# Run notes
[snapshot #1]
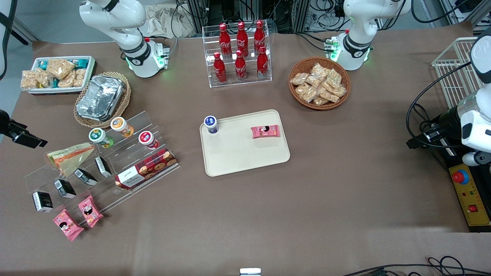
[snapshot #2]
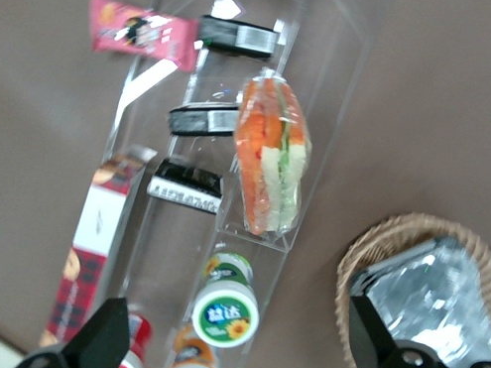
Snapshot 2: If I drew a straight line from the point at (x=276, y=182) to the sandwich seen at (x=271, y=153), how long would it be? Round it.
Around 4 cm.

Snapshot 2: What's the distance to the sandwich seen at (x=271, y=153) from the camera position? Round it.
Around 27 cm.

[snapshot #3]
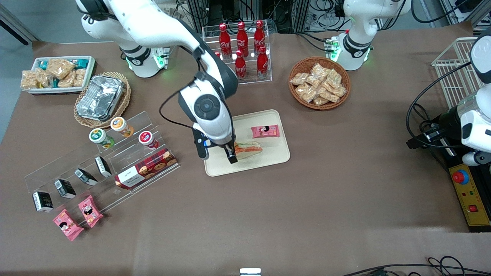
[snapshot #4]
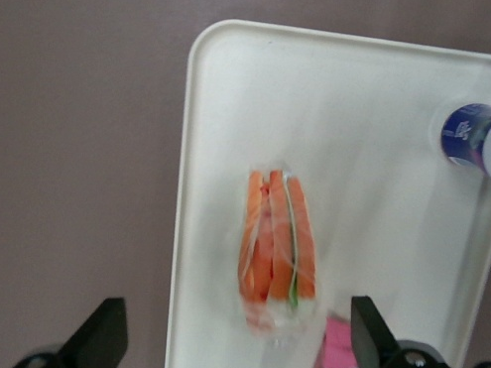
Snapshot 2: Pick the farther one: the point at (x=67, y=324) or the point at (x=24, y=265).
The point at (x=24, y=265).

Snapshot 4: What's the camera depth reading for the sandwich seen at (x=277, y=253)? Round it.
Around 23 cm.

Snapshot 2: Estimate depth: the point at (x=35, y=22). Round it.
Around 48 cm.

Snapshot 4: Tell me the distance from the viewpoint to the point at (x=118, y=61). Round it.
Around 29 cm.

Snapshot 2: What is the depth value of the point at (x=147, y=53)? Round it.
Around 43 cm.

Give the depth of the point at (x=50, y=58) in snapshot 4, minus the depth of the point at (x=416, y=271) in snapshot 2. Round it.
-19 cm.

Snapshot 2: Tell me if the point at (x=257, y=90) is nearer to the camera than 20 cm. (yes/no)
No.

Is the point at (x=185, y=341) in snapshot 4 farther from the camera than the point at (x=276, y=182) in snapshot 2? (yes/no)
Yes.

